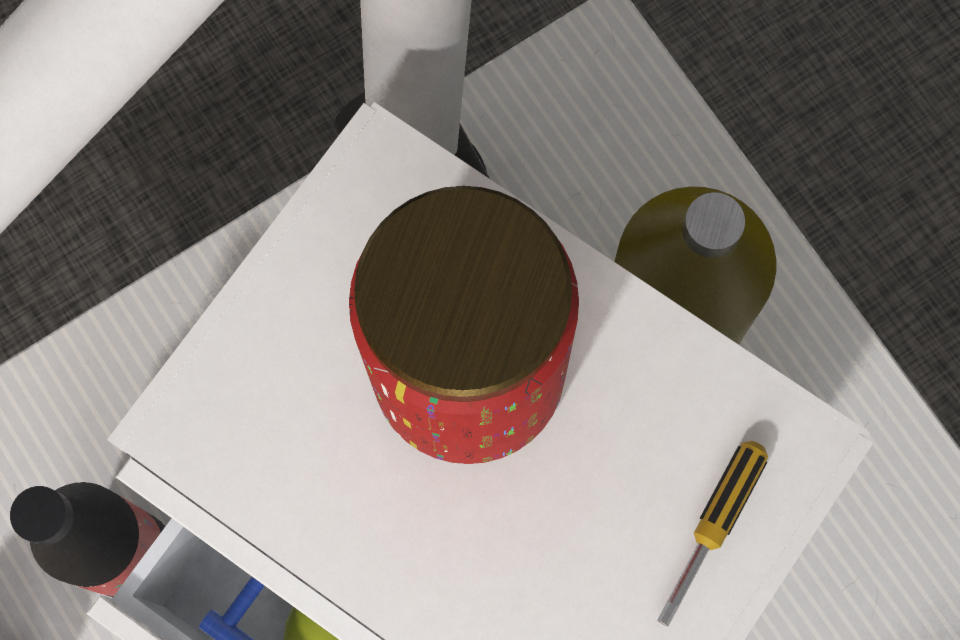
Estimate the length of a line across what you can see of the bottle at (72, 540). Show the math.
Actual span ≈ 5.8 cm
Edges: (51, 576), (104, 488)
Apparent span = √((104 - 51)² + (576 - 488)²) = 103 px
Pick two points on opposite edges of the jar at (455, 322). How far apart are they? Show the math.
Actual span ≈ 8.7 cm
Edges: (349, 299), (571, 347)
Apparent span = √((571 - 349)² + (347 - 299)²) = 227 px
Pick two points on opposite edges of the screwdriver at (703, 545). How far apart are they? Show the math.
Actual span ≈ 9.1 cm
Edges: (662, 623), (758, 443)
Apparent span = √((758 - 662)² + (623 - 443)²) = 204 px
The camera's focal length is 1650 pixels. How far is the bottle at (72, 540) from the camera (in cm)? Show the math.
Depth = focal length × actual span / apparent span = 1650 × 5.8 / 103 = 92.9 cm
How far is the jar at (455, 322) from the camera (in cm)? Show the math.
Depth = focal length × actual span / apparent span = 1650 × 8.7 / 227 = 63.2 cm
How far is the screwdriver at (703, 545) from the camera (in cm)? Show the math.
Depth = focal length × actual span / apparent span = 1650 × 9.1 / 204 = 73.6 cm
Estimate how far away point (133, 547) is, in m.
0.985
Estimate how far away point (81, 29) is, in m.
0.651
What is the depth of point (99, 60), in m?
0.658
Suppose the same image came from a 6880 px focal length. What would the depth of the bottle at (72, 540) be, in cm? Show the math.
Depth = focal length × actual span / apparent span = 6880 × 5.8 / 103 = 387.4 cm
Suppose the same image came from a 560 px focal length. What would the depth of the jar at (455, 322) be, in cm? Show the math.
Depth = focal length × actual span / apparent span = 560 × 8.7 / 227 = 21.5 cm
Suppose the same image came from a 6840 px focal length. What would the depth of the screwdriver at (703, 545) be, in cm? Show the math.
Depth = focal length × actual span / apparent span = 6840 × 9.1 / 204 = 305.1 cm
